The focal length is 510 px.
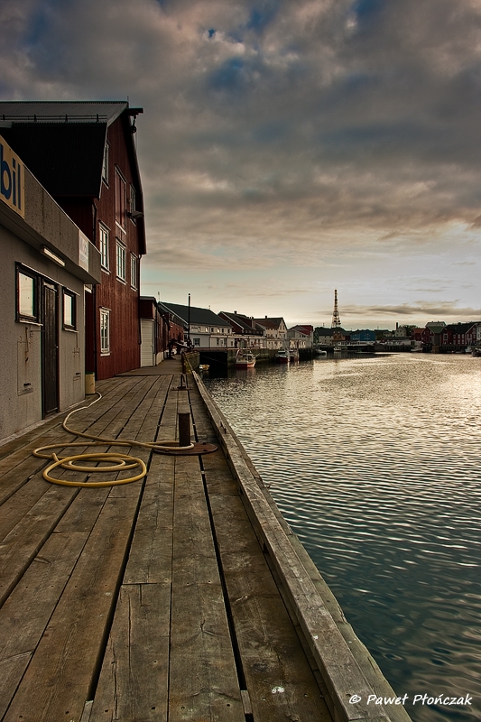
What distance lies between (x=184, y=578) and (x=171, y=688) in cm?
104

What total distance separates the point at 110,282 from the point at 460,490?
1508 centimetres

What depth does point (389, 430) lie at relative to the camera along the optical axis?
1658 centimetres

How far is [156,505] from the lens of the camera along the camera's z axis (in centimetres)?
479

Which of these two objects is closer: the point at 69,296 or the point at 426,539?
the point at 426,539

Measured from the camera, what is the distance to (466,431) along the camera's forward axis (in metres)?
16.4

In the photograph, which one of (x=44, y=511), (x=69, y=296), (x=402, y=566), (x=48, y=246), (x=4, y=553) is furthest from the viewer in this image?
(x=69, y=296)

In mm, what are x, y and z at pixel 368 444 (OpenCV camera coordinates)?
(3536, 2303, 14039)

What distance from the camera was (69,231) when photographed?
33.1ft

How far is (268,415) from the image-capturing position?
66.5 ft

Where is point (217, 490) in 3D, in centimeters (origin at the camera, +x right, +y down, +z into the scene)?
(-25, 136, 533)

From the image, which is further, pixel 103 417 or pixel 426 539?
pixel 103 417

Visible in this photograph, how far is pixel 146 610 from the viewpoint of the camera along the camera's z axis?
2.90m

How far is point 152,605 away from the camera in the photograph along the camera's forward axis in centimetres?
296

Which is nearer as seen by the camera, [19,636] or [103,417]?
[19,636]

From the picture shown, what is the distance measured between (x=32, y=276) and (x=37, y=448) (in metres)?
3.22

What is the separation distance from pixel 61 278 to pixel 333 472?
23.4 ft

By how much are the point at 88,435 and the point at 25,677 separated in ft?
18.9

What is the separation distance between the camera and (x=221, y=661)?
8.02 ft

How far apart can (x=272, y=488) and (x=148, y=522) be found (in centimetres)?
575

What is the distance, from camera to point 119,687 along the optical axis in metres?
2.27

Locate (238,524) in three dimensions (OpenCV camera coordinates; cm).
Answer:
(-2, 139, 431)

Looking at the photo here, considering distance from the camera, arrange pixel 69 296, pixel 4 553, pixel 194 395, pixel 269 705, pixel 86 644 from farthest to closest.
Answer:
pixel 194 395, pixel 69 296, pixel 4 553, pixel 86 644, pixel 269 705
